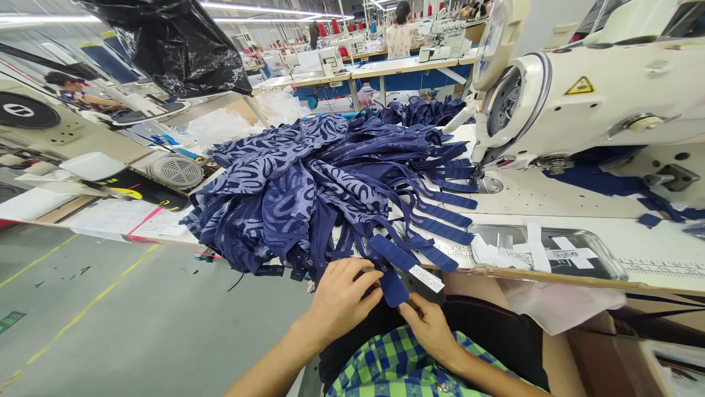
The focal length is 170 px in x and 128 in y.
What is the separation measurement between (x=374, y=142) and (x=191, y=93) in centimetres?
37.6

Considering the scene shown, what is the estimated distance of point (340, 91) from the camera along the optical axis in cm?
153.5

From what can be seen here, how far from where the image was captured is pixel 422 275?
0.246m

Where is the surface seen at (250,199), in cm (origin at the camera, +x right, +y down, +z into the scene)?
(-19.8, 0.1, 31.3)

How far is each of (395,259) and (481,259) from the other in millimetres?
123

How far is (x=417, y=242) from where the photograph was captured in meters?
0.275

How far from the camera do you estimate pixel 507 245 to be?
10.26 inches

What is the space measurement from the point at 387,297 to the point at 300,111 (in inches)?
31.29

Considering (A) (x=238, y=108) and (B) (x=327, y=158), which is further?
(A) (x=238, y=108)

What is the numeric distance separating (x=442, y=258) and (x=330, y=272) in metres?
0.167

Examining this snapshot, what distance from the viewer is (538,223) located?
0.268 m

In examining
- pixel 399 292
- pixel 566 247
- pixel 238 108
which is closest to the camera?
pixel 399 292

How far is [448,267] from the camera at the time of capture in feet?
0.819

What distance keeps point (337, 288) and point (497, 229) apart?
26.9 centimetres

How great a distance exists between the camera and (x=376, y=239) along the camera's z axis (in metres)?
0.283

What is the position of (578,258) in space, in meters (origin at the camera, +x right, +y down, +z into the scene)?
(0.295, 0.108, 0.236)

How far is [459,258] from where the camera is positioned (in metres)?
0.259

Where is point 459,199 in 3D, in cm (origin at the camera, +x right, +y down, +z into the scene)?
(18.5, 0.3, 32.9)

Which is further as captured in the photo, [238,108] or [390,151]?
[238,108]

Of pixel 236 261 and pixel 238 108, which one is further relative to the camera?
pixel 238 108

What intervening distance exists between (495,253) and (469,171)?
21.8 centimetres

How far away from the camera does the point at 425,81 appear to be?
143.3 cm

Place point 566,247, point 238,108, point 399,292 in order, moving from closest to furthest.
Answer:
point 399,292, point 566,247, point 238,108
